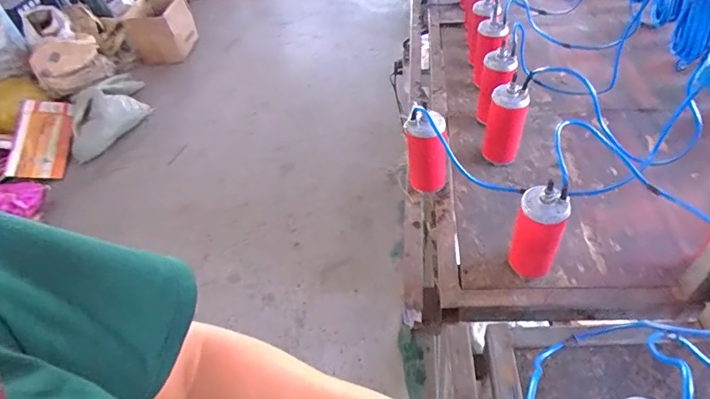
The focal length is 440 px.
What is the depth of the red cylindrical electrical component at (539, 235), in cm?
72.3
